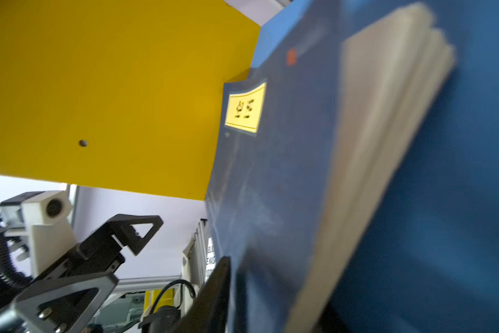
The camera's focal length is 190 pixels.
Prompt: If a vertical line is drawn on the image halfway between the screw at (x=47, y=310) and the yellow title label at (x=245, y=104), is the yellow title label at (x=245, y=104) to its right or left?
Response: Right.

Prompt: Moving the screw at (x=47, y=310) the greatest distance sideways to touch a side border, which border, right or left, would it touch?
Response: Right.

